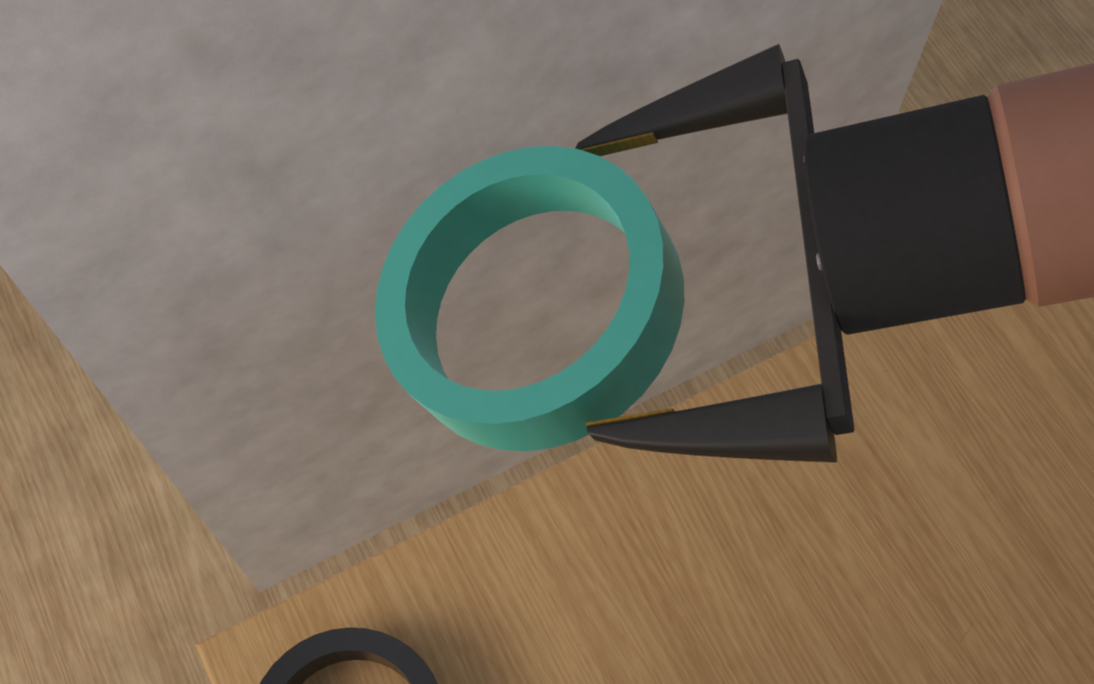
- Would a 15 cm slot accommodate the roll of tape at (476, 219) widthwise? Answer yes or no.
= Yes
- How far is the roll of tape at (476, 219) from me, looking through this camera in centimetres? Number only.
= 46.3
